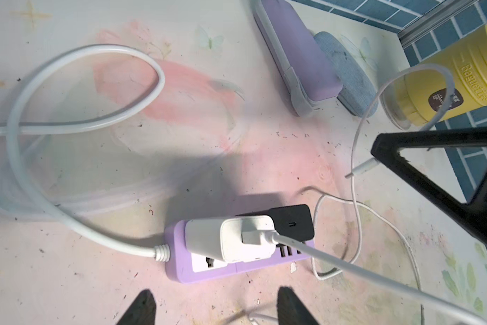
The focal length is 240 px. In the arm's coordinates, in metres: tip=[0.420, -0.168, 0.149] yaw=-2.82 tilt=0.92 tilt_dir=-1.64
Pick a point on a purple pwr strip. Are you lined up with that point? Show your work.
Purple pwr strip: pixel (179, 265)
Spot straight below the gripper: (147, 271)
Offset right in the image ≈ 0.019 m
Offset up in the image ≈ 0.005 m
Image right, in the arm's axes = (cos(yaw), sin(yaw)) = (cos(-2.82), sin(-2.82)) = (-0.949, -0.316)
Image up, in the arm's axes = (-sin(yaw), cos(yaw)) = (0.316, -0.949)
Move = offset right · image right + offset up · image up = 0.019 · (-0.949, -0.316) + 0.005 · (0.316, -0.949) = (-0.016, -0.011) m
New position = tip + move = (0.420, -0.168) + (-0.016, -0.011) = (0.404, -0.179) m
Distance to move = √((-0.016)² + (-0.011)²) = 0.019 m
Lined up (within 0.02 m)? 0.019 < 0.02, so yes
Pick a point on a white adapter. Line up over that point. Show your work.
White adapter: pixel (214, 241)
Spot straight below the gripper: (147, 271)
Offset right in the image ≈ 0.027 m
Offset up in the image ≈ 0.021 m
Image right, in the arm's axes = (cos(yaw), sin(yaw)) = (cos(-2.82), sin(-2.82)) = (-0.949, -0.316)
Image up, in the arm's axes = (-sin(yaw), cos(yaw)) = (0.316, -0.949)
Move = offset right · image right + offset up · image up = 0.027 · (-0.949, -0.316) + 0.021 · (0.316, -0.949) = (-0.019, -0.028) m
New position = tip + move = (0.420, -0.168) + (-0.019, -0.028) = (0.401, -0.196) m
Distance to move = √((-0.019)² + (-0.028)²) = 0.034 m
Lined up before the move (within 0.02 m)? 0.034 ≥ 0.02, so no
